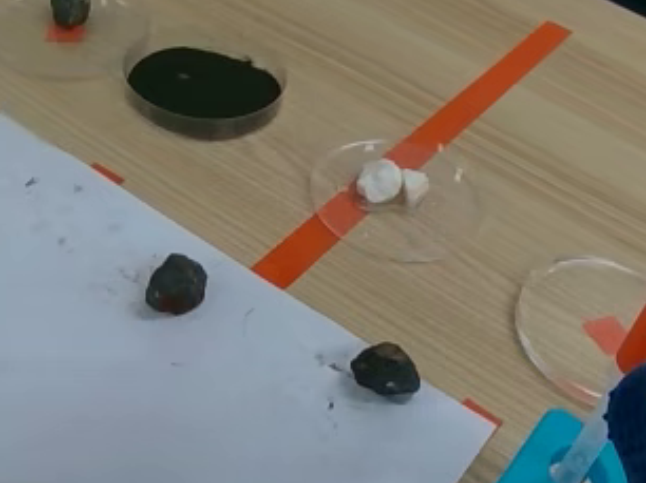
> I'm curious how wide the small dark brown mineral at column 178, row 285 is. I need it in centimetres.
2.3cm
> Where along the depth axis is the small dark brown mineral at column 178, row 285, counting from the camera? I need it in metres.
0.353m
